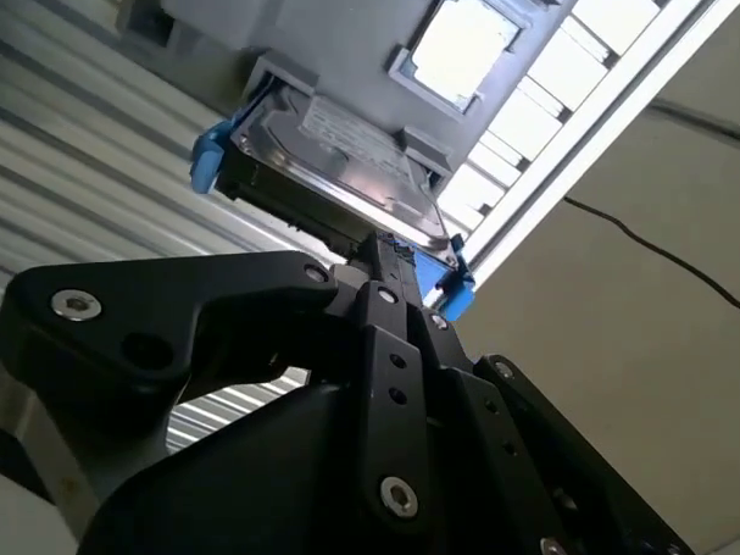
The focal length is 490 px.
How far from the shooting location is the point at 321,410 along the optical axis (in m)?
0.085

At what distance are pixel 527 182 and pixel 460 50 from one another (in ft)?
0.348

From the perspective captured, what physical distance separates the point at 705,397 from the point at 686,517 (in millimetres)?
781

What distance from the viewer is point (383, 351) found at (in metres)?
0.094

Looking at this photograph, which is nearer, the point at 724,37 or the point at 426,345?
the point at 426,345

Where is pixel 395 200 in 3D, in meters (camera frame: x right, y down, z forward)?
(0.010, -0.031, 0.194)

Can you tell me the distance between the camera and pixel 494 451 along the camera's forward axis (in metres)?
0.081

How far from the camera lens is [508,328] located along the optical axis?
1.425 metres

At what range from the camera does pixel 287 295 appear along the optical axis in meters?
0.101

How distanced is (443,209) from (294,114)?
0.158 metres

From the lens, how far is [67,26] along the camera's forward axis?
0.279 meters

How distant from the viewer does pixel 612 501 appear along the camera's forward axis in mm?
85

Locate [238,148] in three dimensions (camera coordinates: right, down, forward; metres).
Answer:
(-0.045, -0.044, 0.165)

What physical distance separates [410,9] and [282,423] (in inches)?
10.32

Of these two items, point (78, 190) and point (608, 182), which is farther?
point (608, 182)

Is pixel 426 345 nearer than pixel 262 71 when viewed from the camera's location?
Yes

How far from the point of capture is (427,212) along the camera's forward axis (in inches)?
8.11

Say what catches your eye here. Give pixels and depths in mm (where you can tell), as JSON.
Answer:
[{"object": "square processor chip", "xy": [467, 44], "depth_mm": 268}, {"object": "grey holder", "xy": [321, 37], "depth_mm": 278}, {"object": "slatted aluminium table", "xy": [88, 149], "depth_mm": 317}, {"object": "black cable", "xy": [660, 250]}, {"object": "disk", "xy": [343, 154], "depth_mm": 202}]
